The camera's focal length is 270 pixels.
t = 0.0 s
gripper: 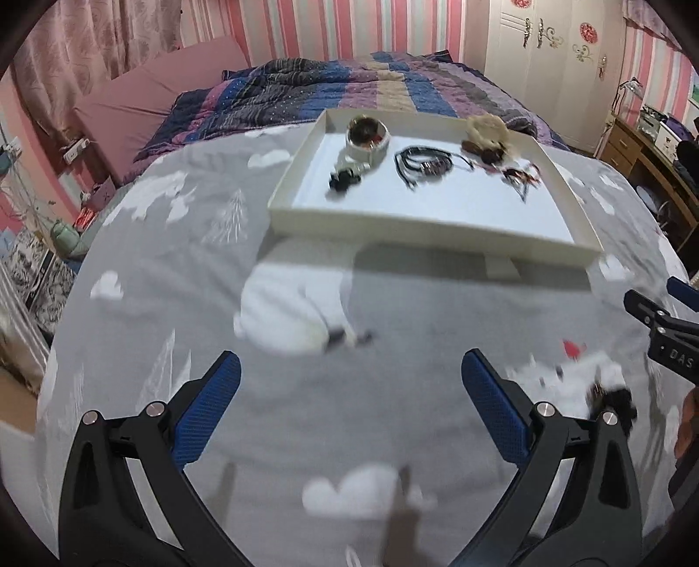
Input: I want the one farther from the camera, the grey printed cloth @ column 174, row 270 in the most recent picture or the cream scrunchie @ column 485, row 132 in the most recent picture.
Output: The cream scrunchie.
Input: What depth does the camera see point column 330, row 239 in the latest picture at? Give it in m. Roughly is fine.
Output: 0.24 m.
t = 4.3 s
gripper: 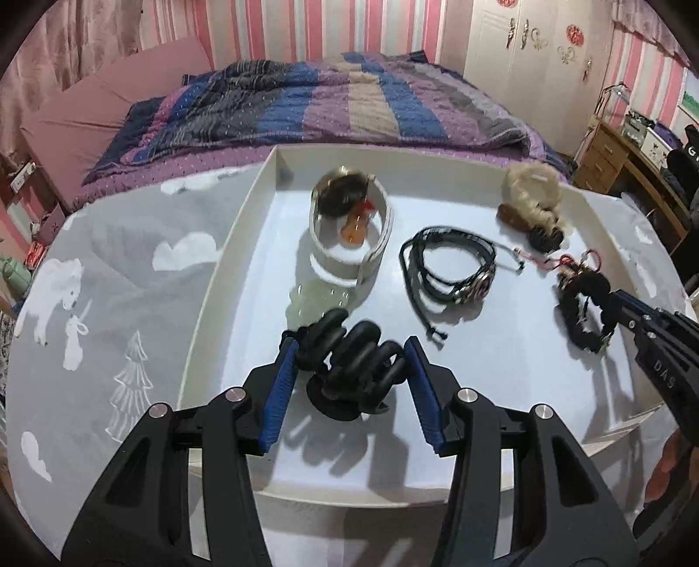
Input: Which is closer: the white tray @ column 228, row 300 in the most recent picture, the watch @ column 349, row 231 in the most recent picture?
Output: The white tray.
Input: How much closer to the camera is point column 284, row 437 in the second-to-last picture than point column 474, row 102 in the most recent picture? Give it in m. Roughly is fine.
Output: 0.89 m.
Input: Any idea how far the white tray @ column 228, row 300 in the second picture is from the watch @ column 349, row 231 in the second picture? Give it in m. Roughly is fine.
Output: 0.10 m.
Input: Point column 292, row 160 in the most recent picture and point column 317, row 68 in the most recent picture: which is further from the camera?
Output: Point column 317, row 68 in the most recent picture.
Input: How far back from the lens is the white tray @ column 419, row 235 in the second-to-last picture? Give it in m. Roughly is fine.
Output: 0.22 m.
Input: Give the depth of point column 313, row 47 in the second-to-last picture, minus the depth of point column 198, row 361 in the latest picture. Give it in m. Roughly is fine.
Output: 1.81 m.
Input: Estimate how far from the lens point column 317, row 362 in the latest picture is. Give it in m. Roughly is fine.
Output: 0.12 m.
